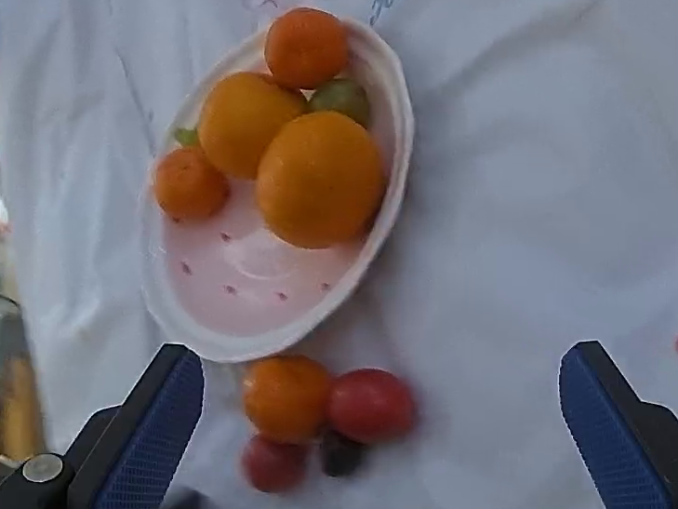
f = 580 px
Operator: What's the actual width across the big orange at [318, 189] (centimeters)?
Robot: I'd say 5.6 cm.
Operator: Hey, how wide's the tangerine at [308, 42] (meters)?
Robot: Probably around 0.043 m.
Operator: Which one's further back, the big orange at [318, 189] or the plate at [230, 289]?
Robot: It's the plate.
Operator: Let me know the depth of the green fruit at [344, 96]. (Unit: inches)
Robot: Looks like 11.1 in.
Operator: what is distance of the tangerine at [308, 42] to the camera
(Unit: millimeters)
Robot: Estimated at 276 mm.
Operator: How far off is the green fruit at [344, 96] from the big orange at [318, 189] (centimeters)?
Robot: Around 6.2 cm.
